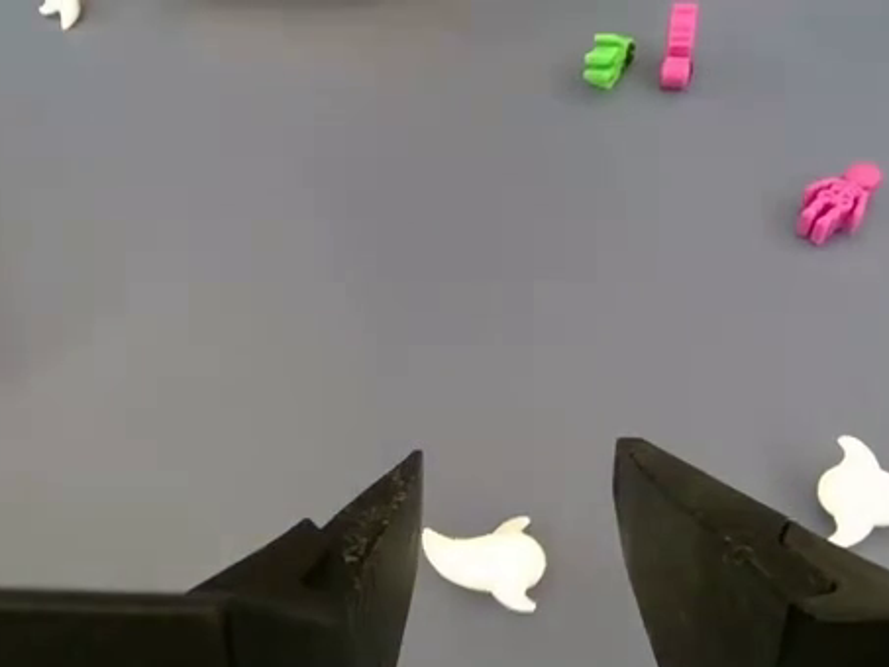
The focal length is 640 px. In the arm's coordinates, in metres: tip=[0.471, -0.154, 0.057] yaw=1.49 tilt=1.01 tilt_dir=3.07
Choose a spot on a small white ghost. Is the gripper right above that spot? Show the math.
Small white ghost: pixel (874, 499)
Spot straight below the gripper: (495, 569)
Gap right in the picture ≈ 0.092 m
Gap up in the picture ≈ 0.014 m
Picture right, in the arm's axes = (cos(yaw), sin(yaw)) = (cos(1.49), sin(1.49)) = (0.081, 0.997)
Picture up, in the arm's axes = (-sin(yaw), cos(yaw)) = (-0.997, 0.081)
Move = gap right × picture right + gap up × picture up = 0.092 × (0.081, 0.997) + 0.014 × (-0.997, 0.081) = (-0.007, 0.093) m
Goal = tip + move = (0.471, -0.154) + (-0.007, 0.093) = (0.464, -0.061) m
Distance to move = √((-0.007)² + 0.093²) = 0.093 m
Lined up (within 0.02 m)? 0.093 ≥ 0.02, so no
